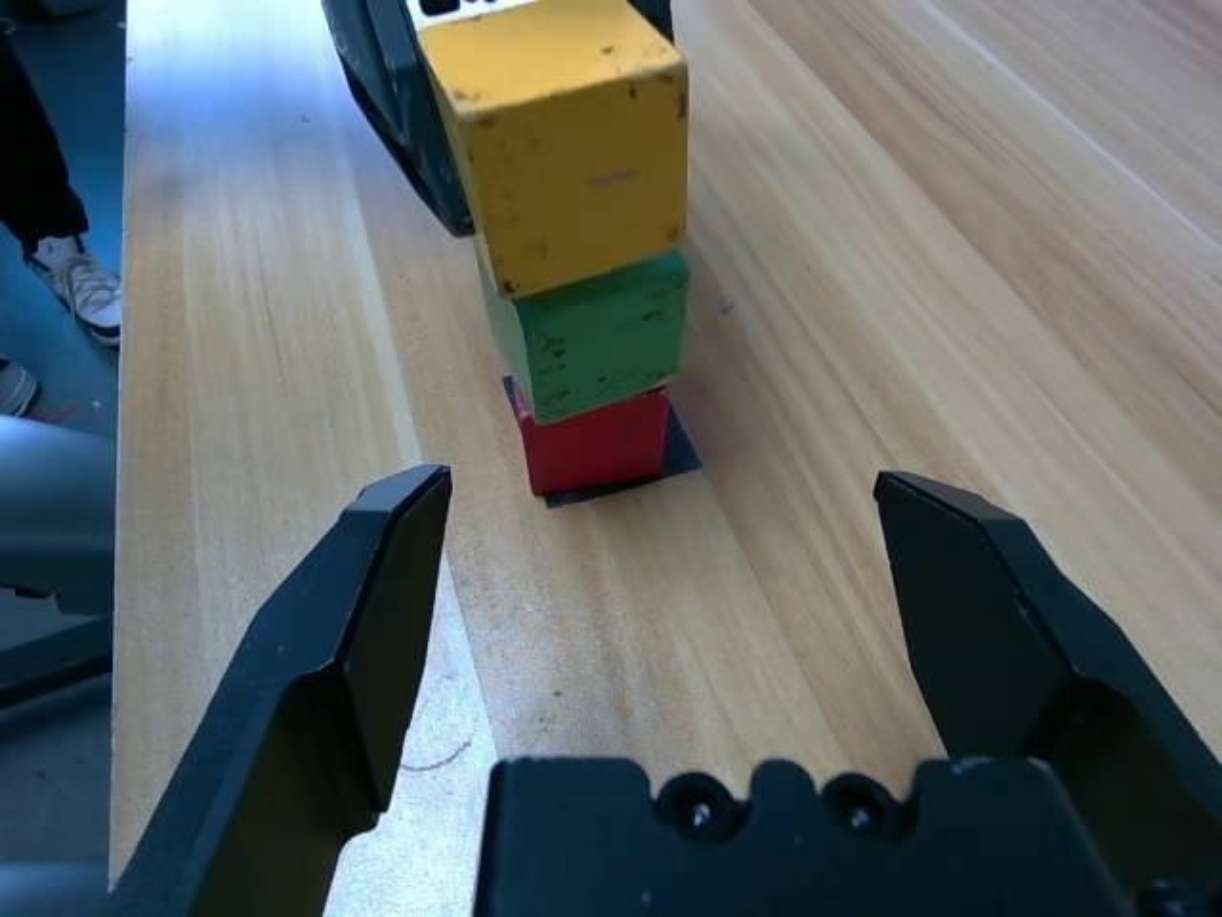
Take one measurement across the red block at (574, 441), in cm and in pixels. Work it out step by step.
Physical size ≈ 4.1 cm
Edges: (523, 441), (662, 443)
Size in the image = √((662 - 523)² + (443 - 441)²) = 139 px
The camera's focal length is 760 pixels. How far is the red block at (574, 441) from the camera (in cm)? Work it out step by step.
Distance = focal length · physical size / size in the image = 760 · 4.1 / 139 = 22.4 cm
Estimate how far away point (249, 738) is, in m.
0.071
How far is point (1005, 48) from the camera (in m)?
0.361
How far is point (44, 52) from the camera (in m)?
1.827
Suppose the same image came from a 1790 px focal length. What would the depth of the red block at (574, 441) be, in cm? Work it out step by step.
Distance = focal length · physical size / size in the image = 1790 · 4.1 / 139 = 52.8 cm
